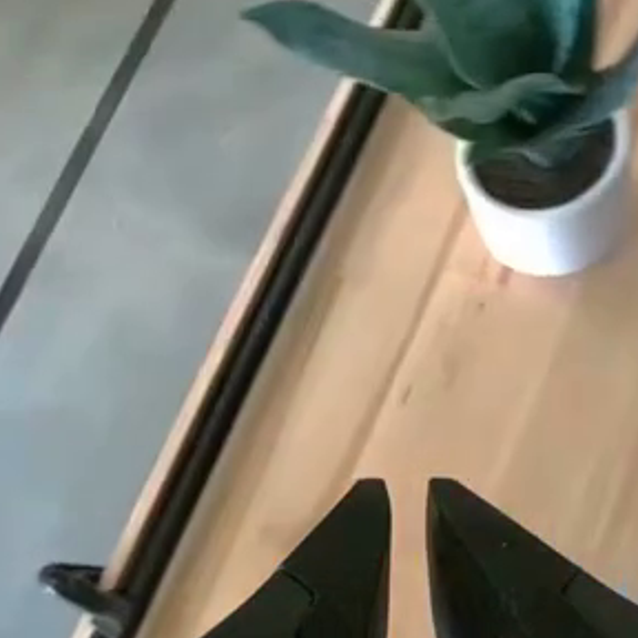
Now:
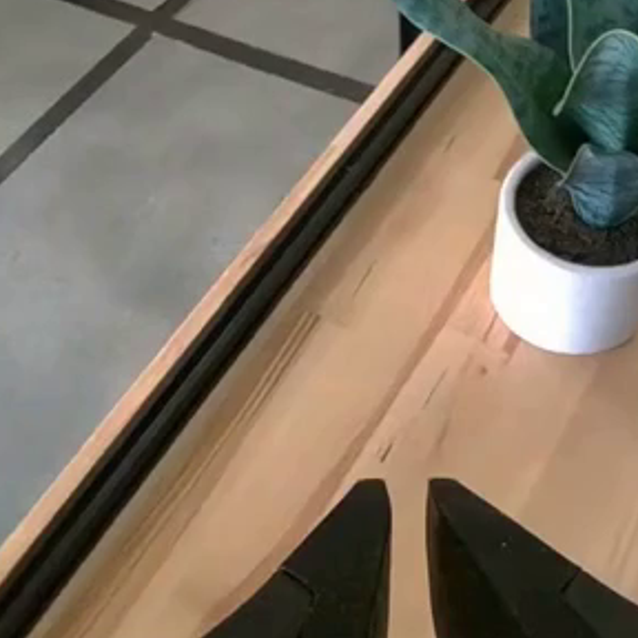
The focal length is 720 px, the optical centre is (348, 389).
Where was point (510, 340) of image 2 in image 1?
[503, 272]
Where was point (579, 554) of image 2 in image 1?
[574, 456]
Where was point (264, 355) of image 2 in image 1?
[299, 326]
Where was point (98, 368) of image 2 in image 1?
[211, 311]
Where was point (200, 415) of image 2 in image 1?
[257, 386]
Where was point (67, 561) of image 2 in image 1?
[179, 518]
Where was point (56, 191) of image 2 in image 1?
[139, 152]
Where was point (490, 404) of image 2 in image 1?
[489, 336]
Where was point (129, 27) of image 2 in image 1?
out of view
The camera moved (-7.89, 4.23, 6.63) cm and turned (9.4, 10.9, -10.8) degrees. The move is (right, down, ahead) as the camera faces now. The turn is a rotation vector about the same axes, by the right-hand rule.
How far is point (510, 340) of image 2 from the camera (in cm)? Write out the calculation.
Match in image 1: (503, 272)
Lens distortion: small
Corrected for the turn = (503, 272) rotated by (-9.4, -10.9, 10.8) degrees = (371, 409)
Parallax in x = 371 - 510 = -139 px
Pixels from centre = 371 - 348 = 23 px
Depth = (focal length * move right - pixels from centre * move ahead) / parallax = (720 * (-7.89) - 23 * 6.63) / (-139) = (-5680.8 - 152.49) / (-139) = -5833.29 / (-139) = 42.0 cm
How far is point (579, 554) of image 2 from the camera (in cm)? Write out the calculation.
Match in image 1: (574, 456)
Lens distortion: small
Corrected for the turn = (574, 456) rotated by (-9.4, -10.9, 10.8) degrees = (408, 601)
Parallax in x = 408 - 579 = -171 px
Pixels from centre = 408 - 348 = 60 px
Depth = (focal length * move right - pixels from centre * move ahead) / parallax = (720 * (-7.89) - 60 * 6.63) / (-171) = (-5680.8 - 397.8) / (-171) = -6078.6 / (-171) = 35.5 cm
